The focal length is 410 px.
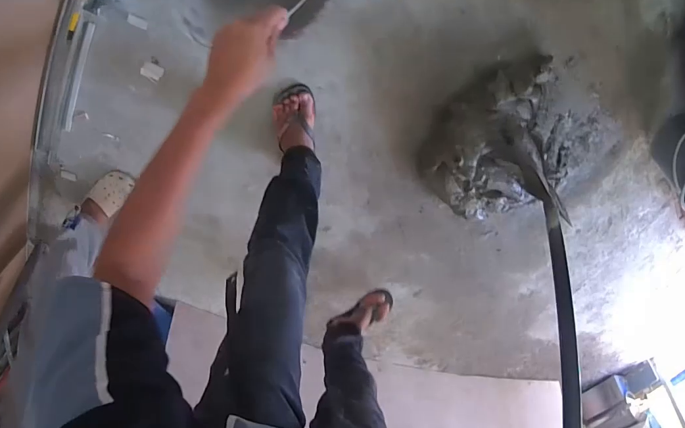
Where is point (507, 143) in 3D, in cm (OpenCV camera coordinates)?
(40.9, -16.8, 93.5)

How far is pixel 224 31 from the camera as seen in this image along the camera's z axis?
42.1 cm

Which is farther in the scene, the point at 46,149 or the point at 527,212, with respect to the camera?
the point at 527,212

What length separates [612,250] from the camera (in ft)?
4.407

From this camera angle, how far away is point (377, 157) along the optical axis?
1040 millimetres

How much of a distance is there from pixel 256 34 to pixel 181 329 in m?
1.144

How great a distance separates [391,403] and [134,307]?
1678mm

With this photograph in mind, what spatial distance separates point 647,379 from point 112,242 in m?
3.180

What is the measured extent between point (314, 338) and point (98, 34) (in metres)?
1.257

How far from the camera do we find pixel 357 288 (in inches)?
53.90

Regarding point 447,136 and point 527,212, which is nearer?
point 447,136

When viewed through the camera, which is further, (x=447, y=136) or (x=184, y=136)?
(x=447, y=136)

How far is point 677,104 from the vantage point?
2.982ft

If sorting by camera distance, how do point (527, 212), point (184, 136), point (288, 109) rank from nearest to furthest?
point (184, 136)
point (288, 109)
point (527, 212)

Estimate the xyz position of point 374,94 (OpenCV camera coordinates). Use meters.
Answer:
(0.073, -0.280, 0.920)

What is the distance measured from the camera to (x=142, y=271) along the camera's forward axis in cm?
36.3

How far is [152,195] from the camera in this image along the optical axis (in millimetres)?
383

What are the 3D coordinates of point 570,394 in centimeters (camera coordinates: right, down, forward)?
(36.1, 31.2, 54.2)

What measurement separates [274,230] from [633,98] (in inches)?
41.52

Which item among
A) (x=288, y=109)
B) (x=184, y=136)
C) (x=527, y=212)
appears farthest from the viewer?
(x=527, y=212)

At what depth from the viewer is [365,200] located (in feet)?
3.672

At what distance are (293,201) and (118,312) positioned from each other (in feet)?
1.900

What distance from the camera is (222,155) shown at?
1066mm
